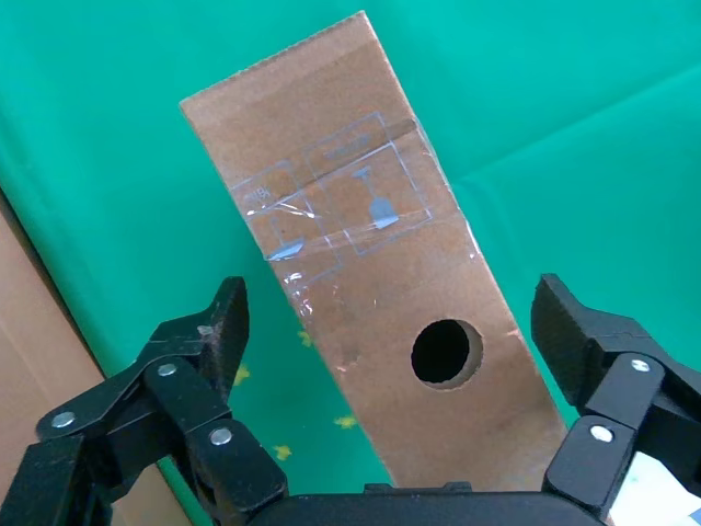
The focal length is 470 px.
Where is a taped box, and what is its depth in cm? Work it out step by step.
Location: (305, 125)
Endpoints: (303, 322), (473, 238)
Span in the image = √((473 − 303)² + (322 − 238)²) = 190 px
True span ≈ 5.2 cm
Depth = focal length × true span / span in the image = 470 × 5.2 / 190 = 12.9 cm
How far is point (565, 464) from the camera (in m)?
0.078
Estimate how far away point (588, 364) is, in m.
0.122
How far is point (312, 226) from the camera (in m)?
0.126
